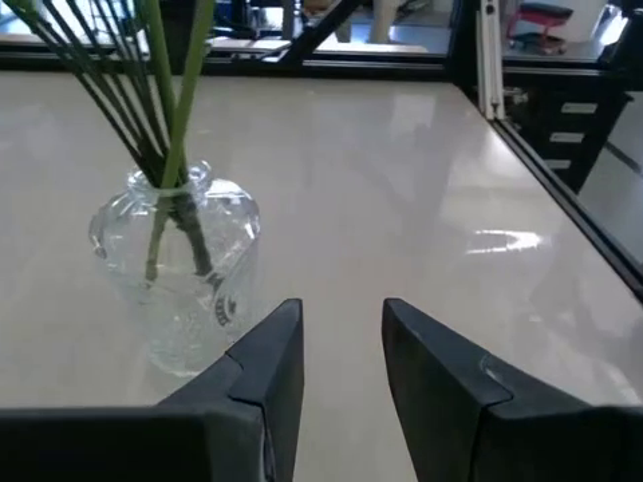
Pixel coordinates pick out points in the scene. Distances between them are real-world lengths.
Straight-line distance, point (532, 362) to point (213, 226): 0.184 m.
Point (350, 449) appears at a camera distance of 0.191 m.
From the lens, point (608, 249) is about 0.318 m away.
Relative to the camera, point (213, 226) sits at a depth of 0.174 m.
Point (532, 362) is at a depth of 0.237 m.
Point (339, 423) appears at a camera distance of 0.200 m.
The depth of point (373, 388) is 0.216 m.
